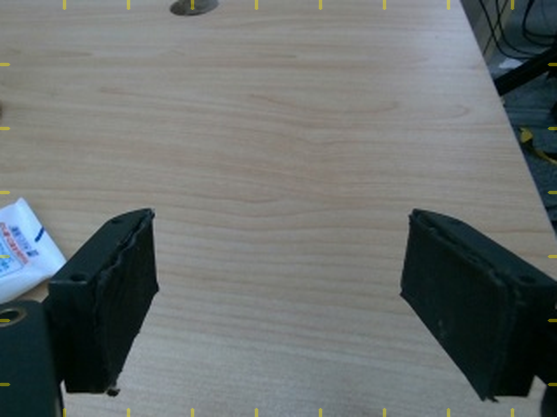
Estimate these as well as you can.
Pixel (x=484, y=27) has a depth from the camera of 1323 mm.
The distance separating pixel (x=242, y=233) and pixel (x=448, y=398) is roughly 105 mm.
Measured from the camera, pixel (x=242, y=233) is 183 mm away.
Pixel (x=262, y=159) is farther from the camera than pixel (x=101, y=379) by 152 mm.
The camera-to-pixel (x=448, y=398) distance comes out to 136 mm.
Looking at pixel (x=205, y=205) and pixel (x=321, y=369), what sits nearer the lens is pixel (x=321, y=369).
